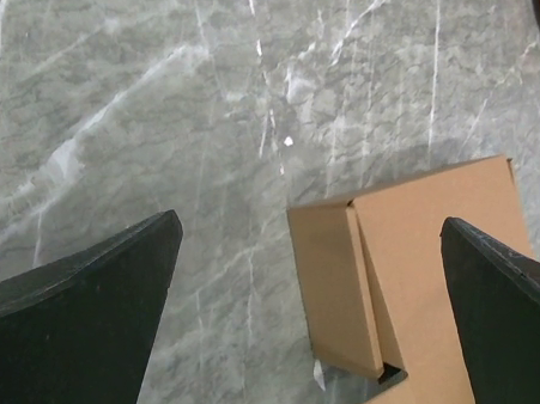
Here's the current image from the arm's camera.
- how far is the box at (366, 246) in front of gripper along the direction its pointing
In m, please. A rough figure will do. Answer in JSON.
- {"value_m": 0.04}
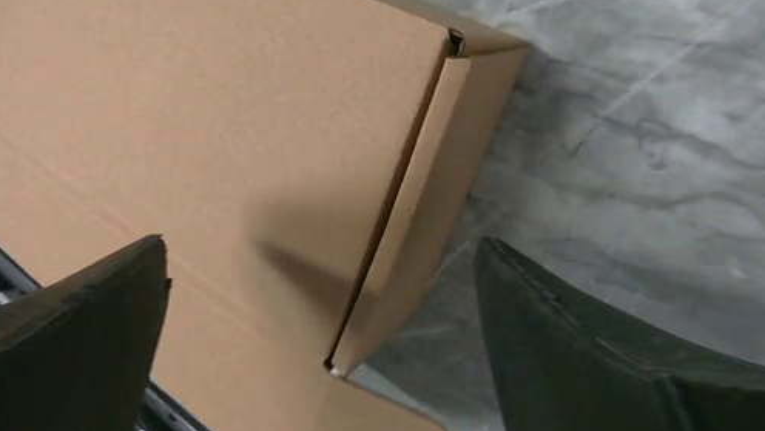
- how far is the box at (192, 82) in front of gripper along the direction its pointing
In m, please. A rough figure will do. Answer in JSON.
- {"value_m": 0.04}
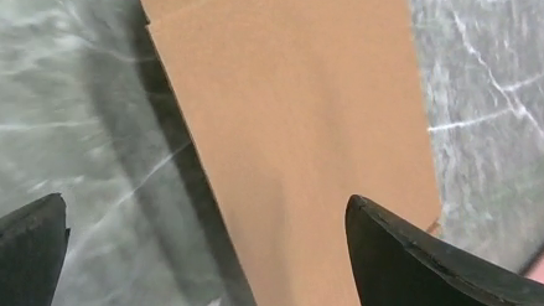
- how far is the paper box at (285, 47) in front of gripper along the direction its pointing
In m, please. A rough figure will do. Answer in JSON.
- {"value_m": 0.08}
